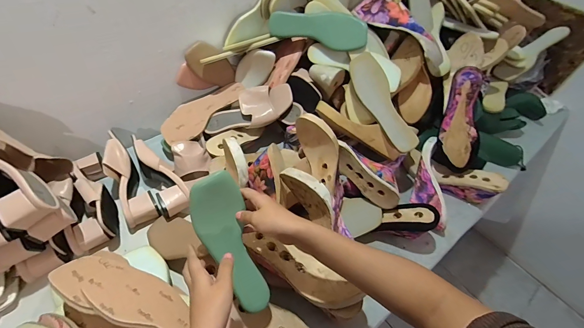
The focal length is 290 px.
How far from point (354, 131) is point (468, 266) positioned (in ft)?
3.50

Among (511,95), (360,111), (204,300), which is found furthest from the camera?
(511,95)

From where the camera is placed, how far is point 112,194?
0.66 metres

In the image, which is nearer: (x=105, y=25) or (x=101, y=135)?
(x=105, y=25)

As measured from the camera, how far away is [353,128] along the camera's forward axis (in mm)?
652

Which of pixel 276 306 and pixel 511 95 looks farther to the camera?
pixel 511 95

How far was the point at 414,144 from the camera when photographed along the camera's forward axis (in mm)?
640

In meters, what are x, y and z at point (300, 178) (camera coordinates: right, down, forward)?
(0.015, 0.027, 0.537)

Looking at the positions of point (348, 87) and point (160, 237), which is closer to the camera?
point (160, 237)

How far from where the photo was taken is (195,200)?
1.454 ft

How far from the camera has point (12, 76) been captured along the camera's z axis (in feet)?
1.68

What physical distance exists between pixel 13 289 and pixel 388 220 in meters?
0.71

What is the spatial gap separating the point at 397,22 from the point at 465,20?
0.23 meters

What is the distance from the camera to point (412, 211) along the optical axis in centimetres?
60.8

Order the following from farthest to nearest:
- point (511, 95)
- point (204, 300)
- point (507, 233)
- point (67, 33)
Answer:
point (507, 233), point (511, 95), point (67, 33), point (204, 300)

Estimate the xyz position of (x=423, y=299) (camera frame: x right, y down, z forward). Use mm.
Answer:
(156, 161, 348)

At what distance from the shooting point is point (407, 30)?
0.66 meters

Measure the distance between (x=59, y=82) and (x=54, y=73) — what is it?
1.9 cm

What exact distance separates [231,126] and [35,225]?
42.1 centimetres

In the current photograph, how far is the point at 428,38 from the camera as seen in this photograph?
0.64 m

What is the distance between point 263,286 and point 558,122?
42.86 inches

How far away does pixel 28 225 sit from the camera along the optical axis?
464 mm

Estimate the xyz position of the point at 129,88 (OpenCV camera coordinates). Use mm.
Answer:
(-367, -172, 665)
